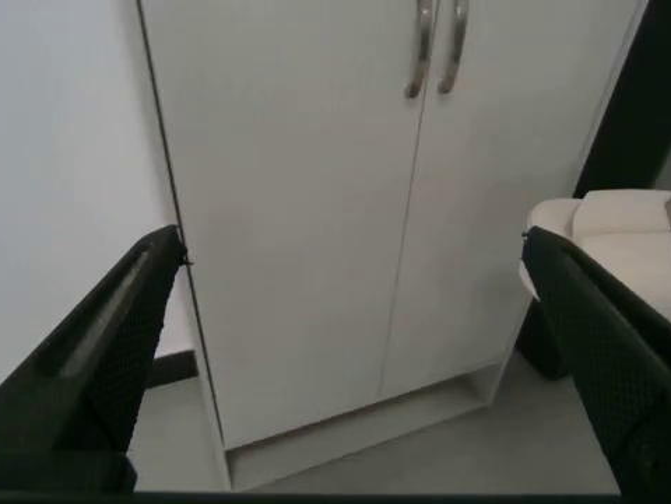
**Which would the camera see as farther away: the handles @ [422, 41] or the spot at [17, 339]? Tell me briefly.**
The spot at [17, 339] is further away.

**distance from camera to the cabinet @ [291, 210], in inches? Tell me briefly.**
That's 16 in.

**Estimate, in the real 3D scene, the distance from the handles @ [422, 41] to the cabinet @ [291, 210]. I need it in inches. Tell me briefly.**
Around 7 in.

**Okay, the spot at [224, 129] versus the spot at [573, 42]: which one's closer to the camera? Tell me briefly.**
The spot at [224, 129] is closest.

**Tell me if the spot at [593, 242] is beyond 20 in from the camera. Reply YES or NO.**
NO

